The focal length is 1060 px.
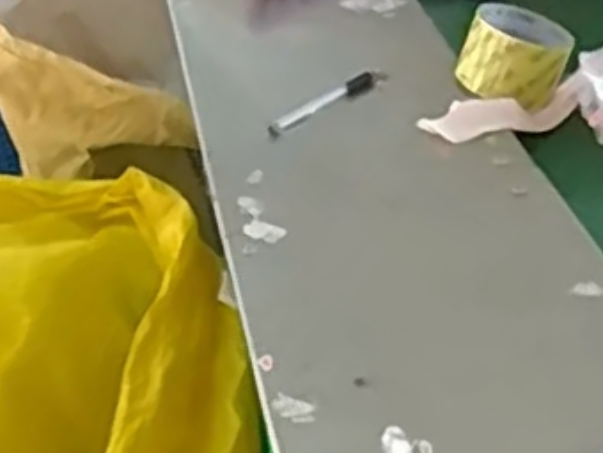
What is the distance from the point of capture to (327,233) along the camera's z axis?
0.757 metres

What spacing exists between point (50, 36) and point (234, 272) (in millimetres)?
905

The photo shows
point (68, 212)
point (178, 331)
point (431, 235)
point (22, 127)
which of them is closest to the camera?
point (431, 235)

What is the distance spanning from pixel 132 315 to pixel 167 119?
303 mm

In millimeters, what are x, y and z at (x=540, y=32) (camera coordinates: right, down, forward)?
(205, -166, 894)

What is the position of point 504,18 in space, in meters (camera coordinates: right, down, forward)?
(0.176, -0.179, 0.900)

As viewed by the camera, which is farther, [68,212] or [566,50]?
[68,212]

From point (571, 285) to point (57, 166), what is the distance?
71.3cm

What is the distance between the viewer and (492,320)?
0.655m

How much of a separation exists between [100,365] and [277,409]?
37.1 centimetres

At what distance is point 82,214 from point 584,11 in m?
0.569

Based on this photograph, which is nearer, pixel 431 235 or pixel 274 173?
pixel 431 235

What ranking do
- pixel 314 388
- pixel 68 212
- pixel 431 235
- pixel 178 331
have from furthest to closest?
pixel 68 212 → pixel 178 331 → pixel 431 235 → pixel 314 388

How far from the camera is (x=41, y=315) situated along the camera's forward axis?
92.6cm

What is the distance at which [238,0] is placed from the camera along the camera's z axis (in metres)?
1.147

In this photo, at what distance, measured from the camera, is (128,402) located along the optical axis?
852 millimetres

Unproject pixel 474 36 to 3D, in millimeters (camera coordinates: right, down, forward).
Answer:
(144, -158, 871)

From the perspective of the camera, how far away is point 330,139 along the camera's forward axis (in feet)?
2.797

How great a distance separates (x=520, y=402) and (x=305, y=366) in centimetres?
13.0

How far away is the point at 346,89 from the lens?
90.3 centimetres

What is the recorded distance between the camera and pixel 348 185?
0.804 meters

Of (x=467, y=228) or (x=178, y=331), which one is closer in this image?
(x=467, y=228)

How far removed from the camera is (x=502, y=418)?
0.597m
